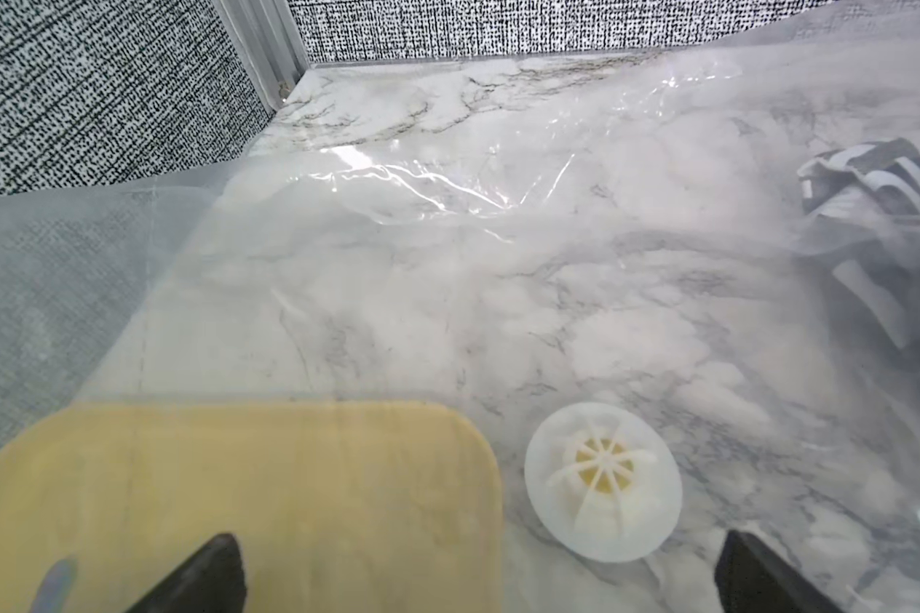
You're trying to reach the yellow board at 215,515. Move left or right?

left

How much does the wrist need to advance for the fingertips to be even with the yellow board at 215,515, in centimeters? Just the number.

6.5

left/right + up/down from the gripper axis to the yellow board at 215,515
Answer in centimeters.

left 9.8, then down 7.0

